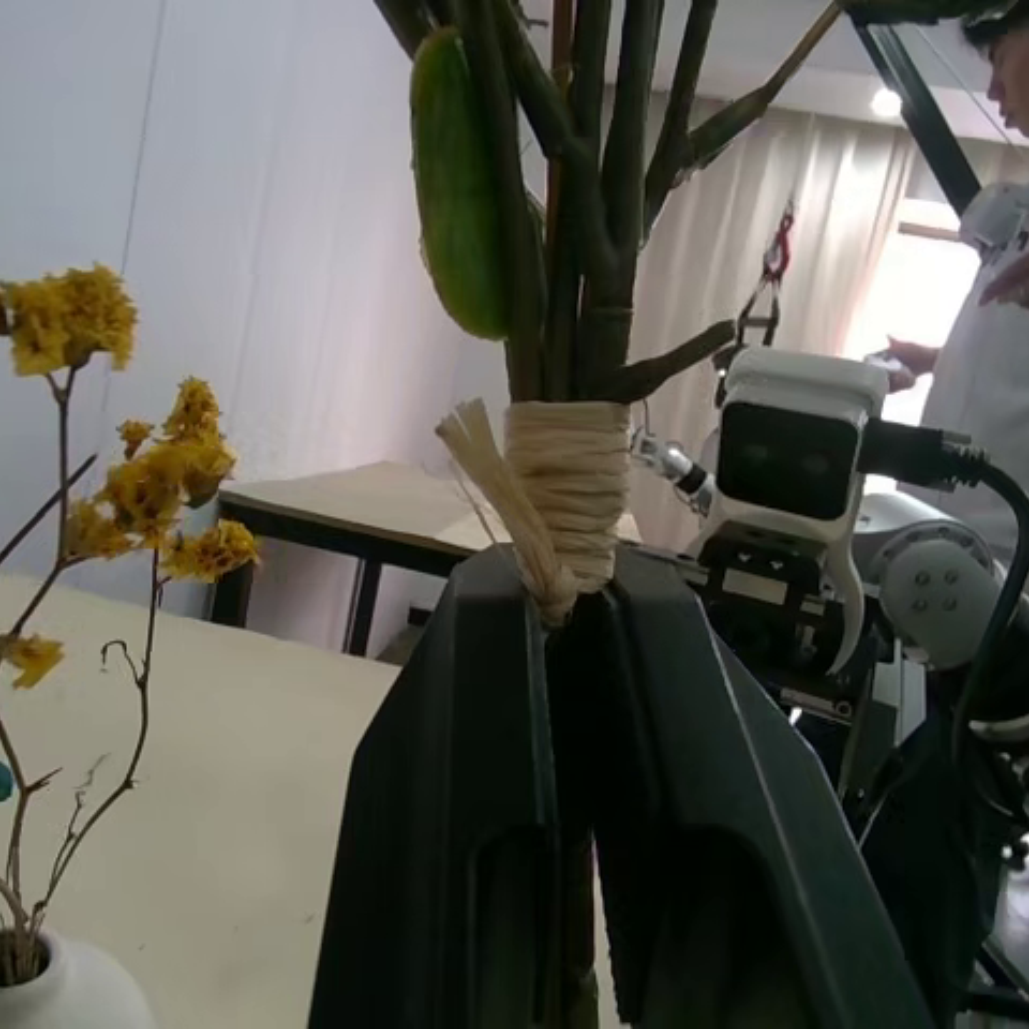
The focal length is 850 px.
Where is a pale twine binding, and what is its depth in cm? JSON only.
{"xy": [558, 491], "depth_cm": 8.5}
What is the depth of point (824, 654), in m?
0.261
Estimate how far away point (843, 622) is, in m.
0.253
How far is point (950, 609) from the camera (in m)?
0.321
